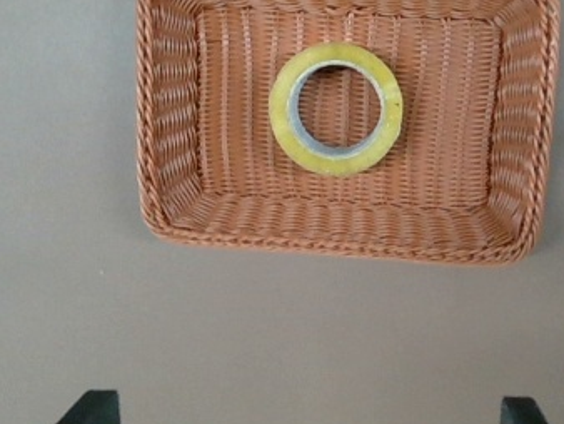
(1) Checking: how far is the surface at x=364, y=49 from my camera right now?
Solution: ~0.573 meters
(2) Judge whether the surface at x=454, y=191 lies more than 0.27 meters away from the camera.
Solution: yes
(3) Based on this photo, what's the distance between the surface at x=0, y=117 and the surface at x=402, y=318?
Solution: ~0.431 meters
